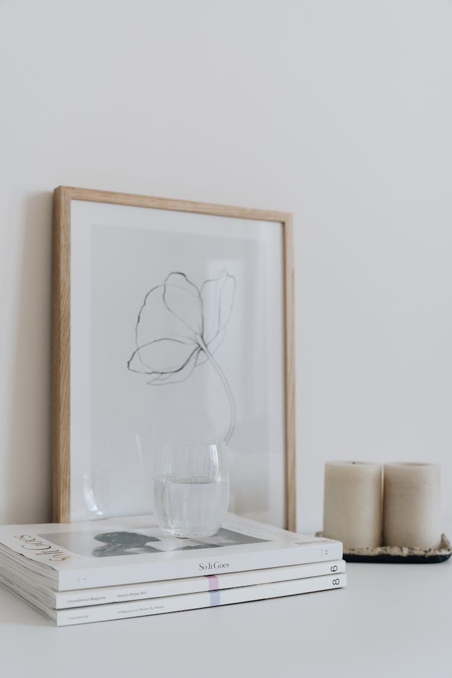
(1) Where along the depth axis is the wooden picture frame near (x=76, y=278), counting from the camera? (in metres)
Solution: 1.35 m.
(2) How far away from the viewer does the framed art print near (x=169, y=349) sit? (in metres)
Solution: 1.41 m.
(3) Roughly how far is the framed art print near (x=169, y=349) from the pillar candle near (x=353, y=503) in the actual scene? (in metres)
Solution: 0.29 m.
